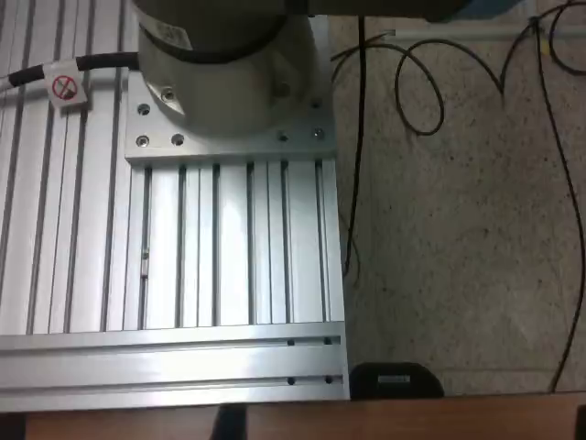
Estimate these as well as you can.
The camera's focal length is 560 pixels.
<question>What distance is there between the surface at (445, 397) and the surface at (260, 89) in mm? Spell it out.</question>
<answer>three hundred six millimetres</answer>
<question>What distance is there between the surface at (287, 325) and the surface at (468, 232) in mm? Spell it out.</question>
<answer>nine hundred thirty-eight millimetres</answer>
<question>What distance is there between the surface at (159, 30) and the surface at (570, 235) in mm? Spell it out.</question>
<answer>one thousand one hundred seventy millimetres</answer>
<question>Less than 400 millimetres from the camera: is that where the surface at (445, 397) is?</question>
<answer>no</answer>
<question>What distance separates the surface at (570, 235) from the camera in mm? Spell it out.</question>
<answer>one thousand two hundred eighty-eight millimetres</answer>
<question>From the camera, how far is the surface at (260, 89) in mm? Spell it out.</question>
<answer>four hundred thirty-eight millimetres</answer>
